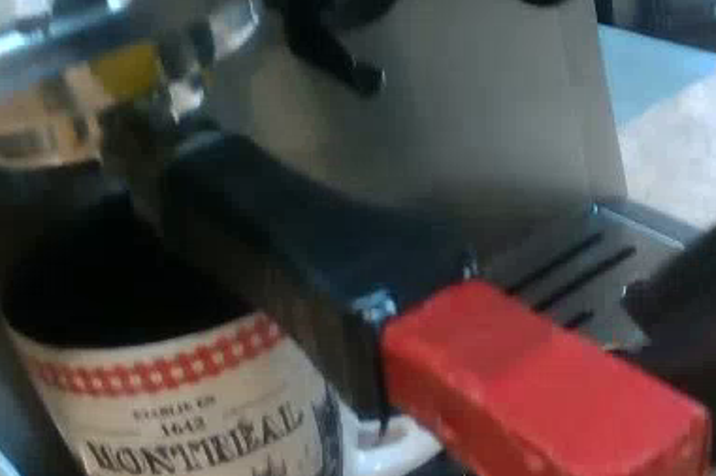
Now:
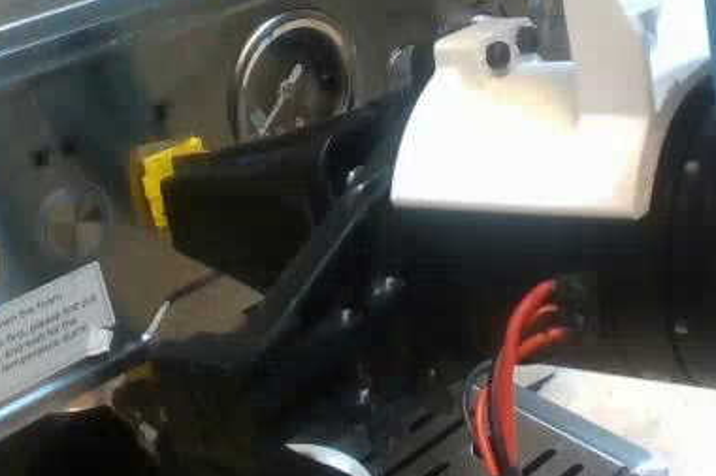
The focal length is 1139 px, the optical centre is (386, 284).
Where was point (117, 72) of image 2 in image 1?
out of view
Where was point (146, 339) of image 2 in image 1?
[114, 8]
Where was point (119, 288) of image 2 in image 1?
out of view
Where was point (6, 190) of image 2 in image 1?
out of view
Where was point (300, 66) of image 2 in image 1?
out of view
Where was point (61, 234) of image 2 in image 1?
out of view
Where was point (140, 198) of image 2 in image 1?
out of view
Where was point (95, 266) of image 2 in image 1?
out of view
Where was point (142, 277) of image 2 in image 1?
out of view
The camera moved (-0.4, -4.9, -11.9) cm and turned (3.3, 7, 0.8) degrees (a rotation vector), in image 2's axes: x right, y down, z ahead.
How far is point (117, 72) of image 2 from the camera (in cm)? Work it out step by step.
In image 1: out of view, so can't triangulate
Estimated depth ~ 27.3 cm
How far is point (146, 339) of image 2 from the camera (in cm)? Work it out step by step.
In image 1: (114, 8)
Lens distortion: small
With the camera's turn undone = (114, 8) rotated by (-3.3, -7, -0.8) degrees = (-37, 72)
Shift in y = 72 - 339 = -267 px
Pixels from centre = 72 - 284 = -212 px
Depth = (focal length * move down - pixels from centre * move ahead) / shift = (1139 * (-4.9) - (-212) * (-11.9)) / (-267) = (-5581.1 - 2522.8) / (-267) = -8103.9 / (-267) = 30.4 cm
